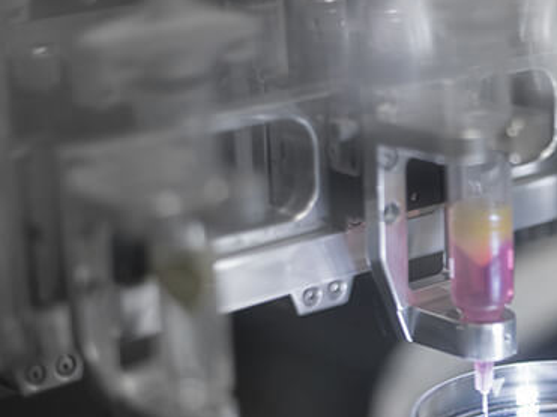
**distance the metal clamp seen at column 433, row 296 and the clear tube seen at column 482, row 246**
1.4 inches

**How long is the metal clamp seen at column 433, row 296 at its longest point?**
2.7 inches

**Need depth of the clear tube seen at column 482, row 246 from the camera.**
24.0 inches

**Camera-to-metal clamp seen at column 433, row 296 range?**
25.2 inches

